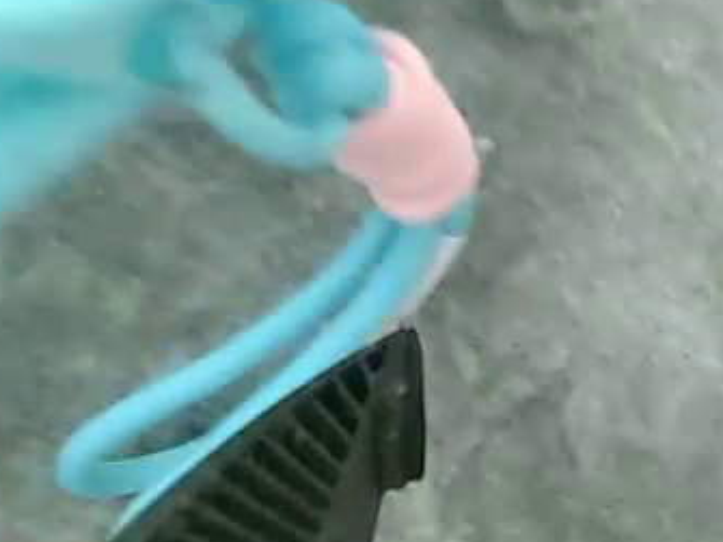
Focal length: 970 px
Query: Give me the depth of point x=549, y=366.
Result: 7.1 inches.
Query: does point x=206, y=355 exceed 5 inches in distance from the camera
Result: Yep.
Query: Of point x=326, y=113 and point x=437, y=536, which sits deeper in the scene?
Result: Point x=437, y=536.
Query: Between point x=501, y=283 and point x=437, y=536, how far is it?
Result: 1.8 inches.
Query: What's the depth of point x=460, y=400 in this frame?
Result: 7.0 inches.
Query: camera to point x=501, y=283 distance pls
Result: 7.2 inches.
